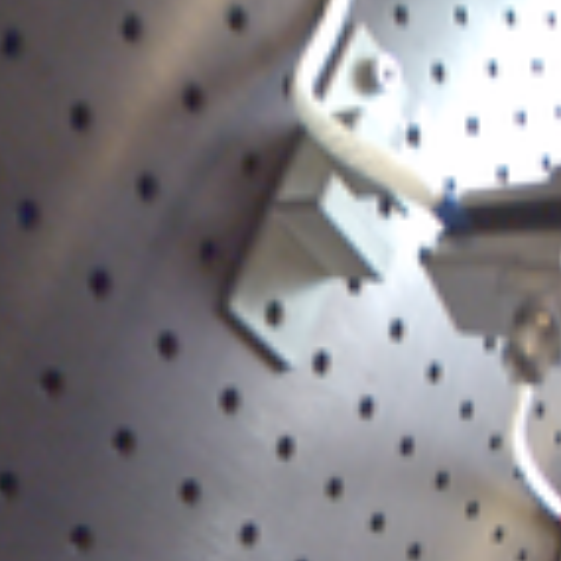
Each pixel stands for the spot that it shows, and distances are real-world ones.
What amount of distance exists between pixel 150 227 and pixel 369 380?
0.092 meters

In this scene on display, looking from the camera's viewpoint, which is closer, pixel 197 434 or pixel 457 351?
pixel 197 434

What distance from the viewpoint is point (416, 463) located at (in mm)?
238

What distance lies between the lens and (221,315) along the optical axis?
7.48 inches

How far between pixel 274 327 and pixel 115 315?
0.052 metres

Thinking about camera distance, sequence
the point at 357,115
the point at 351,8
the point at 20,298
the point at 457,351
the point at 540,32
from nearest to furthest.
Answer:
the point at 20,298 < the point at 357,115 < the point at 351,8 < the point at 457,351 < the point at 540,32

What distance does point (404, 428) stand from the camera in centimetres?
23.3

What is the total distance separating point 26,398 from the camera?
0.159 meters

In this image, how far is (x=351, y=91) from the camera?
20.8cm

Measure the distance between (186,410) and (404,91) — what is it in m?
0.118

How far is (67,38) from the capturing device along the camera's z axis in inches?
6.30

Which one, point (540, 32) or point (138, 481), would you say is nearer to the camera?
point (138, 481)

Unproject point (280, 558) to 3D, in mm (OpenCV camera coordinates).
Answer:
(-1, 71, 205)

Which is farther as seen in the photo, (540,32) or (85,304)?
(540,32)

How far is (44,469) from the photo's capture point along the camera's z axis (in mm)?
162

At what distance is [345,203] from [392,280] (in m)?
0.057

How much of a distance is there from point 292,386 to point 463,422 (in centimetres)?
8.8

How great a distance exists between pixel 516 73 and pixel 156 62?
17.0 centimetres

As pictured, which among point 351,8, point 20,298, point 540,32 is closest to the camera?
point 20,298

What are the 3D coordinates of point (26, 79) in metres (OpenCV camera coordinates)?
(-0.069, -0.040, 0.155)

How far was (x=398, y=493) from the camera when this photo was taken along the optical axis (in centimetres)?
23.3

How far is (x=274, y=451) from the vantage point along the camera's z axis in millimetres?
202

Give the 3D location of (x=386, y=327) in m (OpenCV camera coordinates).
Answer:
(0.039, 0.013, 0.226)
